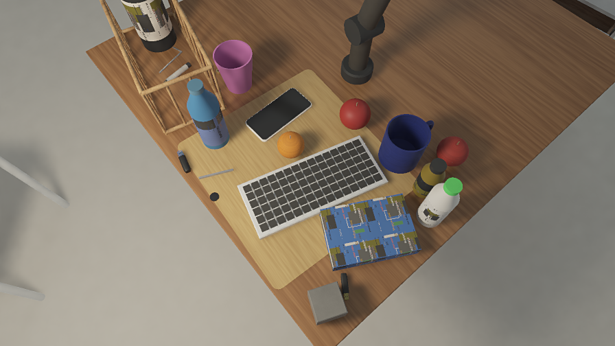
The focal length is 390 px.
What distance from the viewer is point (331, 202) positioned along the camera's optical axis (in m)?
0.82

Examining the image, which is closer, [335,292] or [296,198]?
[335,292]

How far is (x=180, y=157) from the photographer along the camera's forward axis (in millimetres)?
869

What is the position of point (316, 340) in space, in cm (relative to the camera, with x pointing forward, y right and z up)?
(71.8, 1.6, -30.8)

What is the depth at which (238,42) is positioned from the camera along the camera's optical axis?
2.967 feet

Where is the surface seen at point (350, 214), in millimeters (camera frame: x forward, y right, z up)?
(790, 87, -84)

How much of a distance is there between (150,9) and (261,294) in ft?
3.48

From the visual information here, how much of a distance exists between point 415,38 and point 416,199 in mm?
468

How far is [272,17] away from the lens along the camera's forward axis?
3.540ft

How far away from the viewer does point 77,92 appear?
193.2 cm

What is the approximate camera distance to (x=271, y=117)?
922 millimetres

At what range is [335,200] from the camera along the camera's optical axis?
823 millimetres

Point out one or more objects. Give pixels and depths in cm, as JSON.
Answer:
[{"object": "cup", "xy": [234, 59], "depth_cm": 94.6}, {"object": "marker", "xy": [178, 72], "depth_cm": 97.8}, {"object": "mug", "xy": [406, 139], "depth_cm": 89.4}, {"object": "cube", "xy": [327, 303], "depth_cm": 69.3}]

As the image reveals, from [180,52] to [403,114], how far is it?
603 mm

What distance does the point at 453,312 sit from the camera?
1.48m

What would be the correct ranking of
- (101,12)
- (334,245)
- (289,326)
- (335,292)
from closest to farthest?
(335,292) → (334,245) → (289,326) → (101,12)

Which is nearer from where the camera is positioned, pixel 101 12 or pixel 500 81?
pixel 500 81

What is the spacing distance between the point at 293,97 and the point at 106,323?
3.799 feet
